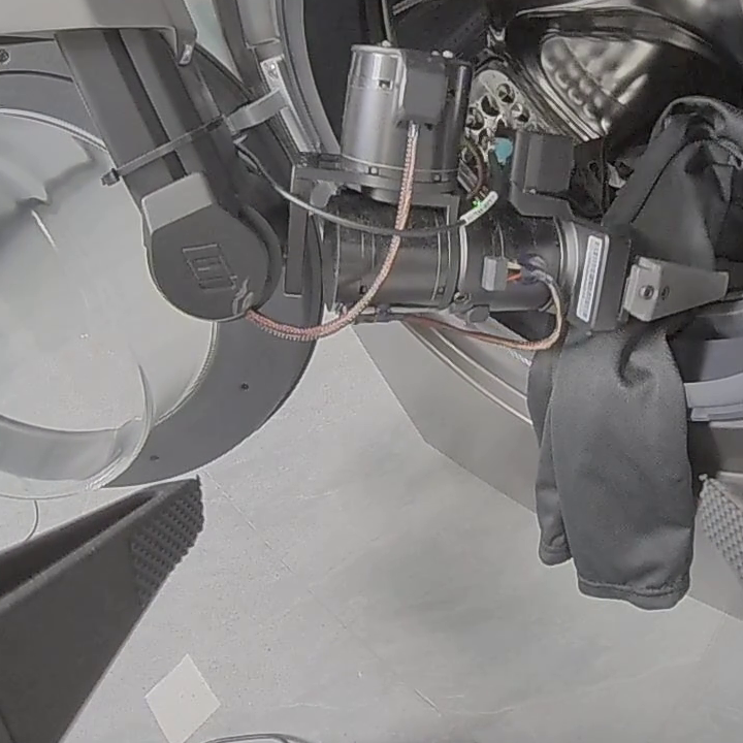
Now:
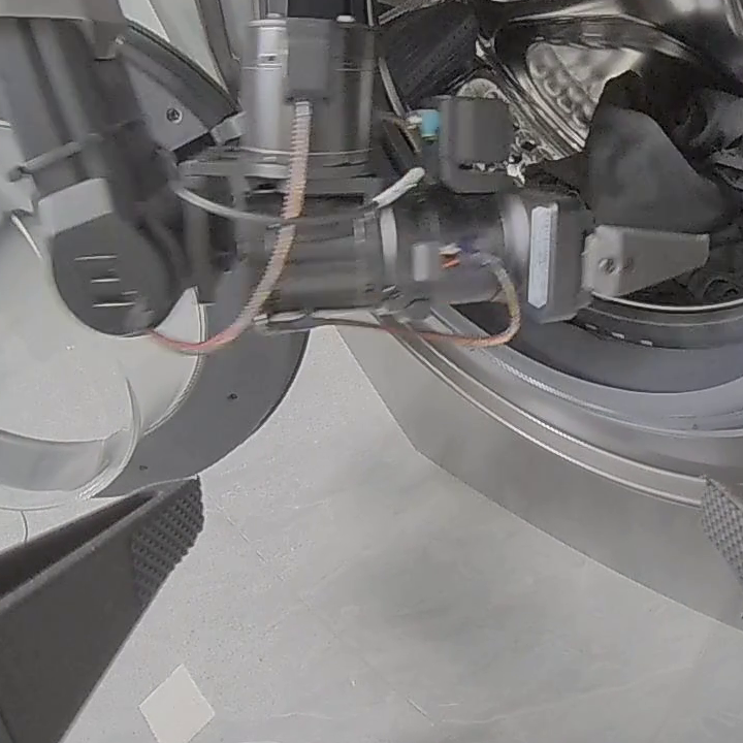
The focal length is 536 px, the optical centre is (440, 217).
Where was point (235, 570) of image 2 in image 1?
[244, 560]
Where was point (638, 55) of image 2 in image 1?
[650, 47]
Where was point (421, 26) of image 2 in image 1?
[433, 17]
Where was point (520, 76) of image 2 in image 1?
[531, 68]
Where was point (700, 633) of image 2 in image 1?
[707, 626]
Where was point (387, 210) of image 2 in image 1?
moved
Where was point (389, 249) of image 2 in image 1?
moved
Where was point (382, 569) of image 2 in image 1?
[390, 560]
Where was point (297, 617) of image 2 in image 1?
[305, 608]
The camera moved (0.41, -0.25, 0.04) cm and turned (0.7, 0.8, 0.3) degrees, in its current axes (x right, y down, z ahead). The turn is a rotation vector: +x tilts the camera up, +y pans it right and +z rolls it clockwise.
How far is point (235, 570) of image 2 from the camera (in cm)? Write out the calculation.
Match in image 1: (244, 560)
Lens distortion: too large to triangulate
Depth: about 60.3 cm
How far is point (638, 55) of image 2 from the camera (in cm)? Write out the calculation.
Match in image 1: (650, 47)
Lens distortion: too large to triangulate
Depth: about 45.6 cm
